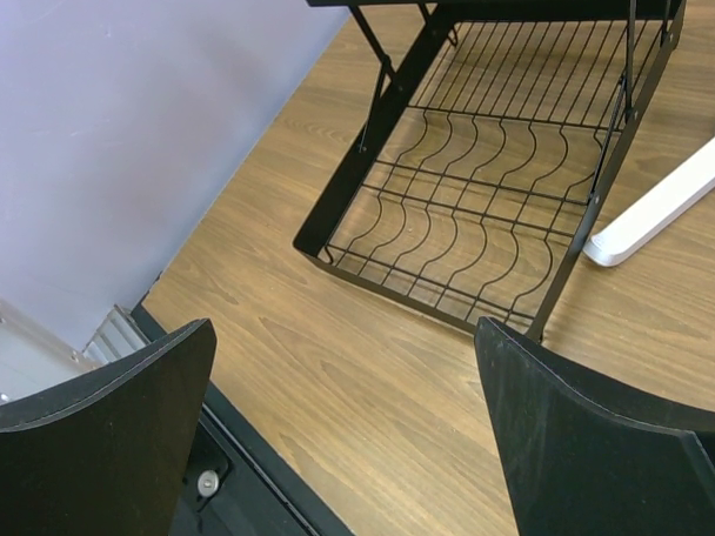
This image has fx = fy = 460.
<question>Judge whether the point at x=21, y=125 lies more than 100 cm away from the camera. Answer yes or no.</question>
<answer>No</answer>
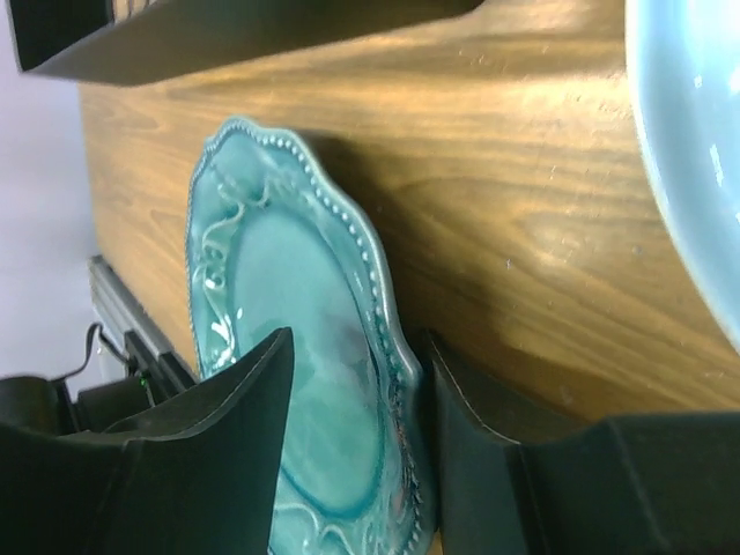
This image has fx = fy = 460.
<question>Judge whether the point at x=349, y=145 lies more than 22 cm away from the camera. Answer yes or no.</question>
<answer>No</answer>
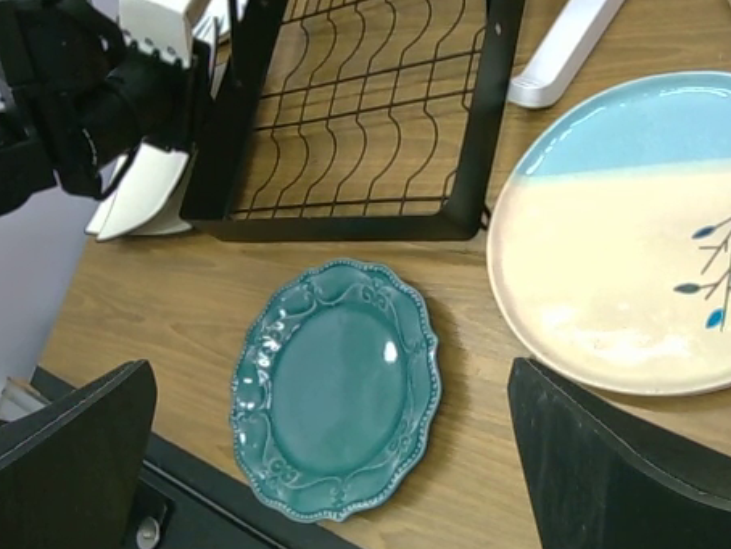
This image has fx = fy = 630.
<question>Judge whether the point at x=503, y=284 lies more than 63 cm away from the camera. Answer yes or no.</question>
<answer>No</answer>
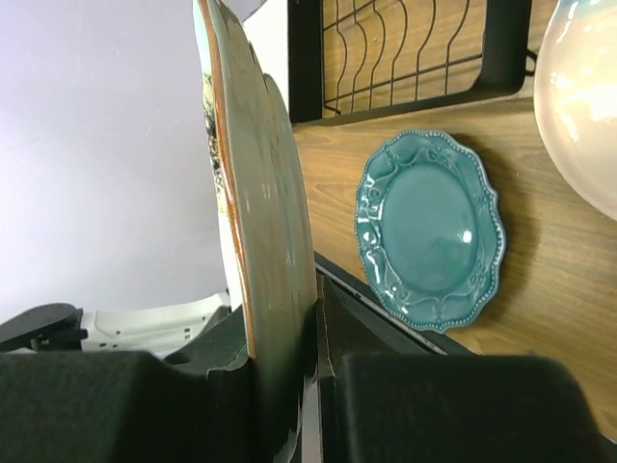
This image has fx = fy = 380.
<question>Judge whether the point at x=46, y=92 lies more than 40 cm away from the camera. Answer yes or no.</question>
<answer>Yes</answer>
